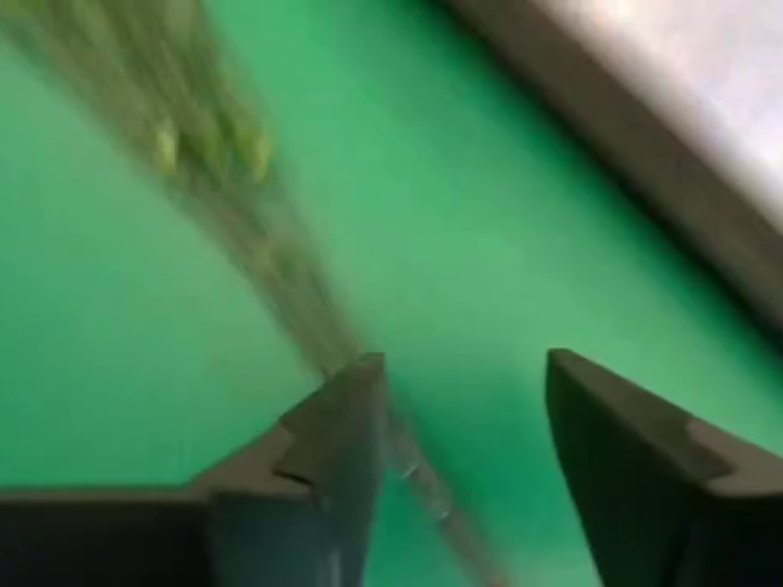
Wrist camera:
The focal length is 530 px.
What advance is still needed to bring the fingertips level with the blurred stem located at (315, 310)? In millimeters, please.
24 mm
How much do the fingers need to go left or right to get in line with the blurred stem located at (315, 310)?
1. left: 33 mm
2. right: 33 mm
1.
